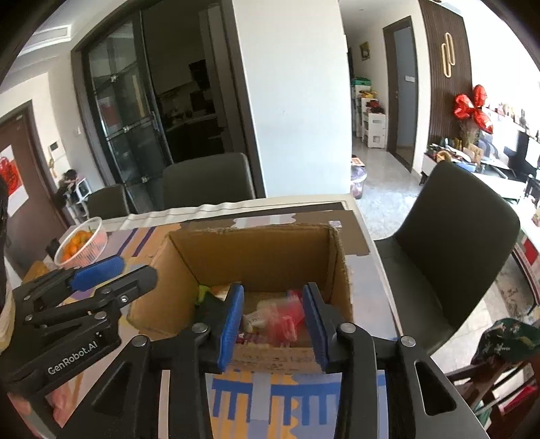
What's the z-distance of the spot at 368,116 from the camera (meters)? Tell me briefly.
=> Measured from the camera, the spot at 368,116 is 2.65 meters away.
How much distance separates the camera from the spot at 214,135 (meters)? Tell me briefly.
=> The estimated depth of the spot at 214,135 from the camera is 3.00 meters.
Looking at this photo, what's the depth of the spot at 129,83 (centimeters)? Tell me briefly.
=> The distance between the lens and the spot at 129,83 is 101 centimeters.
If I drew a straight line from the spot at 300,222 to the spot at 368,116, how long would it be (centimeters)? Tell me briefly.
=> A string stretched from the spot at 300,222 to the spot at 368,116 would measure 315 centimeters.
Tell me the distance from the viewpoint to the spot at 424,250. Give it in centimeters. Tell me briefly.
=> The spot at 424,250 lies at roughly 55 centimeters from the camera.
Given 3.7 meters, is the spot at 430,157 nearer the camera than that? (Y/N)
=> Y.
